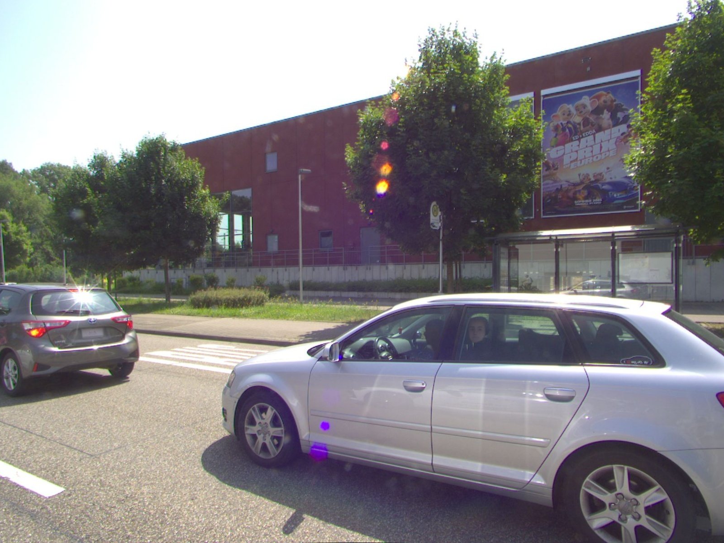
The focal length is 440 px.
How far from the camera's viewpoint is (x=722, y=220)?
35.9ft

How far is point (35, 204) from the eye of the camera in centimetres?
7614

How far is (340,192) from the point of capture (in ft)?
98.0

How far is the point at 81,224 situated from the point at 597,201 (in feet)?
87.8

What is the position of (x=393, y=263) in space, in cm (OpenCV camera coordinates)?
(200, -51, 2788)

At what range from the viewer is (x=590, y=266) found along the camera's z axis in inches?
823

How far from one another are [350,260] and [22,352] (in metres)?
24.1

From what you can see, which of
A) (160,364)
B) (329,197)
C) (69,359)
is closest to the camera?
(69,359)

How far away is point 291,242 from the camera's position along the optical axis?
1260 inches

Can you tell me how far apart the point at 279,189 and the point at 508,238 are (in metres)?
23.3

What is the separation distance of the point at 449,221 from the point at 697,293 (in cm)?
1282

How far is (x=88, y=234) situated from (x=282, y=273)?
11550mm

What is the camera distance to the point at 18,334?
19.1 ft

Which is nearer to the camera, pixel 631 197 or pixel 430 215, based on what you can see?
pixel 430 215

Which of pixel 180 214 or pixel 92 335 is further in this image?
pixel 180 214

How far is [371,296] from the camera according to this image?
2522 cm

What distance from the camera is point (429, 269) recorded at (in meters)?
24.9

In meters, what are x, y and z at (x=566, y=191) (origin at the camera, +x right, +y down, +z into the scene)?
(10.40, -3.90, 22.91)

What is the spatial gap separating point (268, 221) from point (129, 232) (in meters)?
13.5

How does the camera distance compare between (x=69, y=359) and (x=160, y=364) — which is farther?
(x=160, y=364)

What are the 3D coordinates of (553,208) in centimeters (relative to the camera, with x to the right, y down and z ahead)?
(989, -314, 2324)

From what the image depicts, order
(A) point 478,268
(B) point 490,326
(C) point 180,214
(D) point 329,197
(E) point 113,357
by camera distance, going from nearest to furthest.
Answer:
(B) point 490,326 < (E) point 113,357 < (C) point 180,214 < (A) point 478,268 < (D) point 329,197

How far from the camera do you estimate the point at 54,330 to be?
19.6 feet
